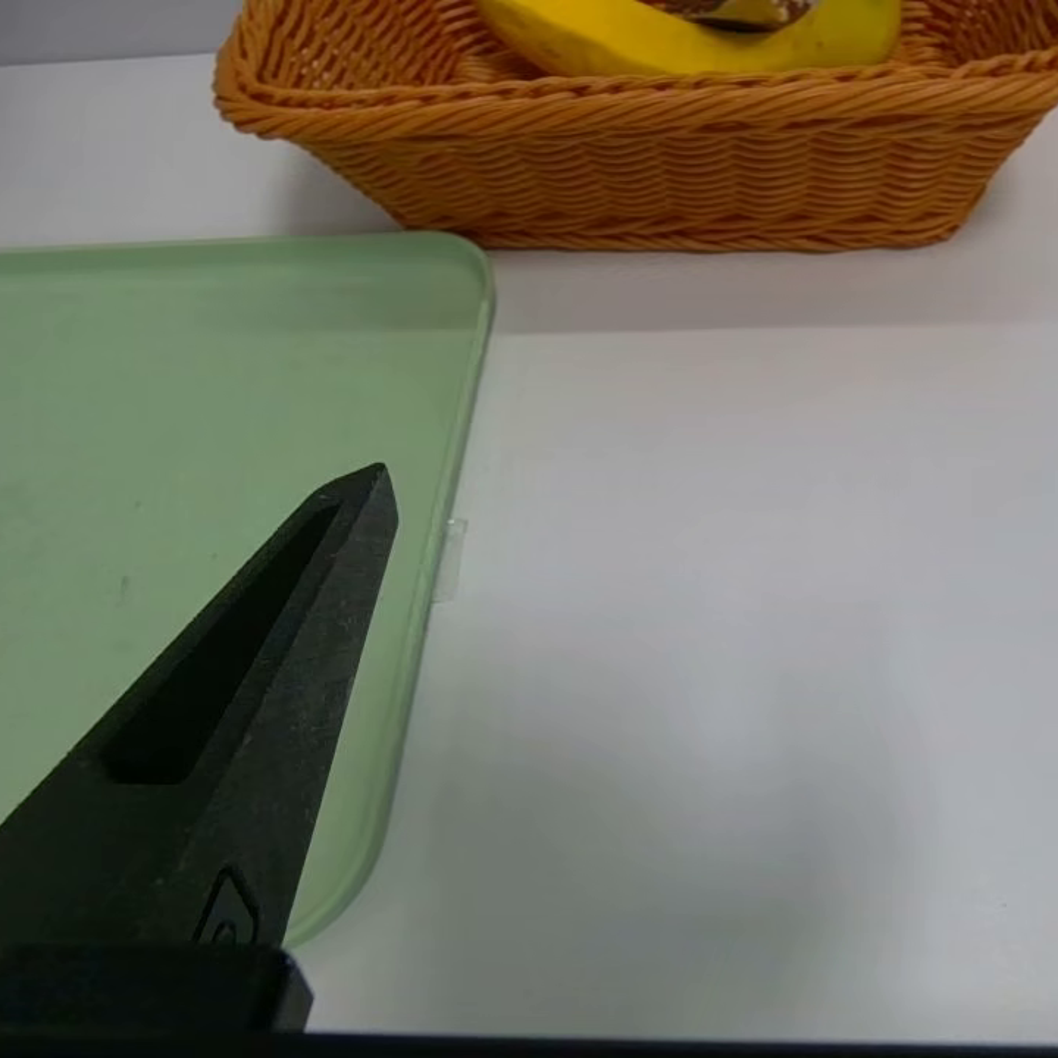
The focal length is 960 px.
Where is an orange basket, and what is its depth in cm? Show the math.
Location: (819, 159)
Endpoints: (235, 125), (1035, 125)
Apparent span = 1035 − 235 = 800 px
Actual span ≈ 25.1 cm
Depth = focal length × actual span ÷ apparent span = 960 × 25.1 ÷ 800 = 30.1 cm
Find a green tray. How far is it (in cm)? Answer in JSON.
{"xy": [159, 384], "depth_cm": 35.6}
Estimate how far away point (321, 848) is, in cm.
25.2
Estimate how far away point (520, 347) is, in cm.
35.5
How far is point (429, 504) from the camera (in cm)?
31.4
